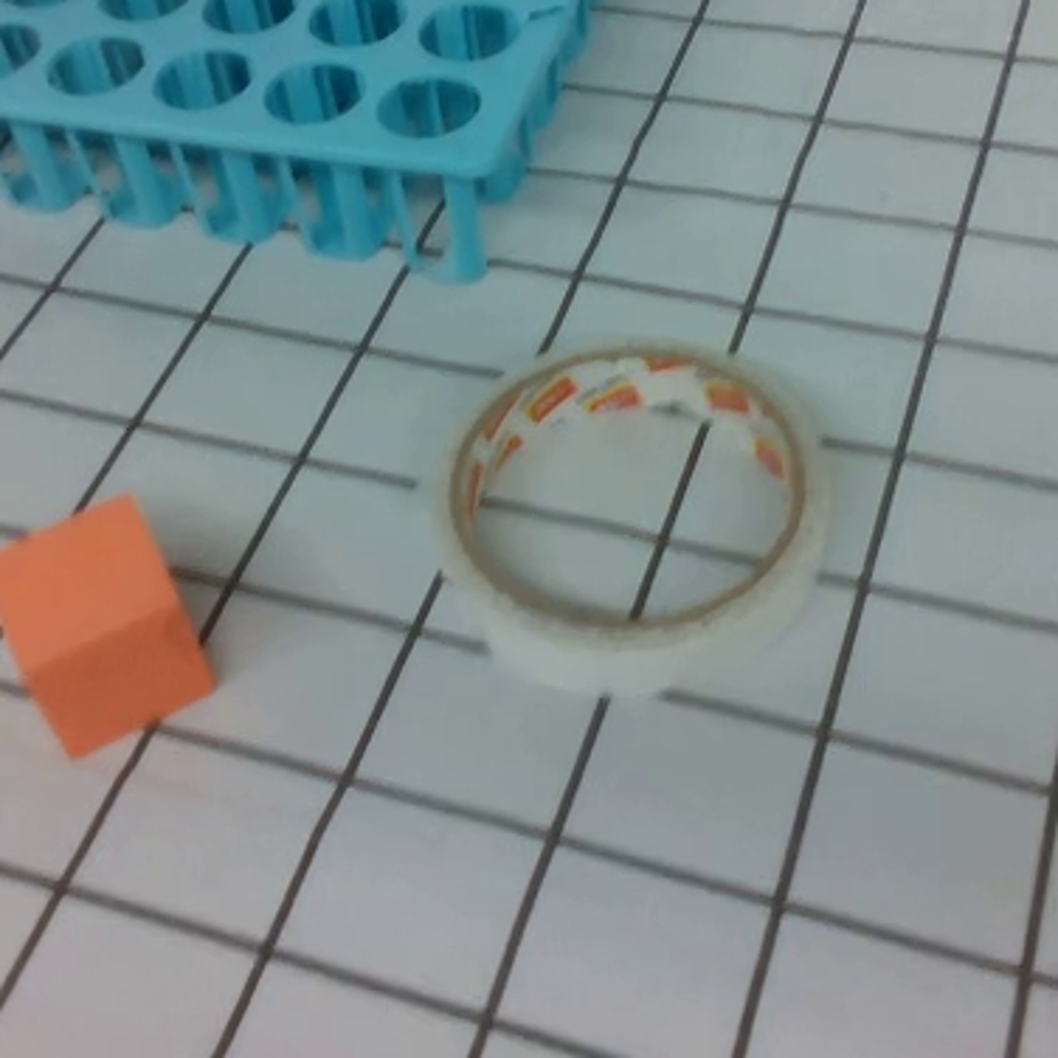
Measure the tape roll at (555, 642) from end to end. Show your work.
Actual size ≈ 9.1 cm
Endpoints: (437, 519), (828, 519)
Size in pixels = 828 - 437 = 391 px
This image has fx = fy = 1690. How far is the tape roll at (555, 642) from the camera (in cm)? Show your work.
Depth = focal length × actual size / size in pixels = 1690 × 9.1 / 391 = 39.3 cm
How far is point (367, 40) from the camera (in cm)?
50.2
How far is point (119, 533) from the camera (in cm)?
37.6
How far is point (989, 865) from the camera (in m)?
0.352
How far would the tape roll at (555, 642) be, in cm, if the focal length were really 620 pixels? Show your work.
Depth = focal length × actual size / size in pixels = 620 × 9.1 / 391 = 14.4 cm
